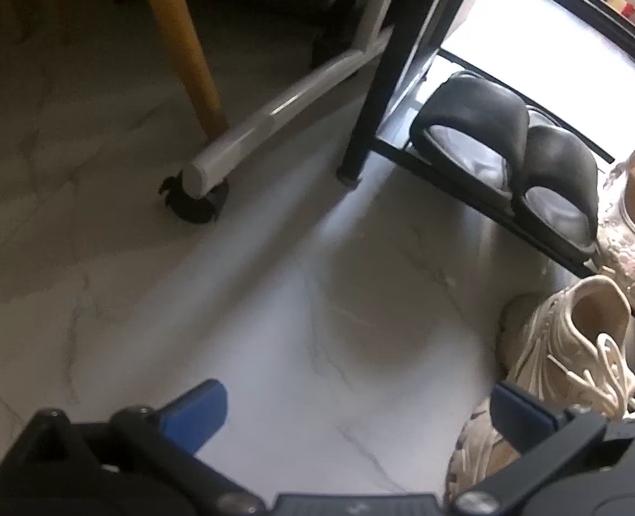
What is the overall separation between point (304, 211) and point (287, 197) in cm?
2.1

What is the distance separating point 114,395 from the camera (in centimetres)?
23.1

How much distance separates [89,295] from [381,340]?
0.222 meters

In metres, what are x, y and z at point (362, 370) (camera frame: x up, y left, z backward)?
(-0.080, -0.032, -0.280)

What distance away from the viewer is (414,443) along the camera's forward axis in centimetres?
25.6

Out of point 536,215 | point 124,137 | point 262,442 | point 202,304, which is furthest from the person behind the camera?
point 124,137

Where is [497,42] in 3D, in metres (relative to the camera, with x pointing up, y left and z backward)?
(0.538, -0.423, -0.821)

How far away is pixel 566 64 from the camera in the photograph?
96.2 cm

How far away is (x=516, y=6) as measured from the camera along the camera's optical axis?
125.8 cm

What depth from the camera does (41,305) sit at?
0.251 m

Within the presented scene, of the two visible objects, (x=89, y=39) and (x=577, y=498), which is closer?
(x=577, y=498)

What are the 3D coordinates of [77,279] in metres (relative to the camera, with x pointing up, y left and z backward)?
(-0.013, 0.182, -0.269)

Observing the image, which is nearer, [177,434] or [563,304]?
[177,434]

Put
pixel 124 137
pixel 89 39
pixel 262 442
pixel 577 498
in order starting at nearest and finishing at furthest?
pixel 577 498 → pixel 262 442 → pixel 124 137 → pixel 89 39

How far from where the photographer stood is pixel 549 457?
65 millimetres

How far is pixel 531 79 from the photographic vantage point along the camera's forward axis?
745mm

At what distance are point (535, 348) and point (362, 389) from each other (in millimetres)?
128

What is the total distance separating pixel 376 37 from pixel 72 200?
350mm

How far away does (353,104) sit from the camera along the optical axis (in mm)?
462

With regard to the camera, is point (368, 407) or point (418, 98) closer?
point (368, 407)

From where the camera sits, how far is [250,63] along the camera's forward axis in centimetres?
47.1

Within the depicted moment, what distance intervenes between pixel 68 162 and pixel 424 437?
39.0 centimetres

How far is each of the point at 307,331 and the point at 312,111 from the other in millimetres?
262
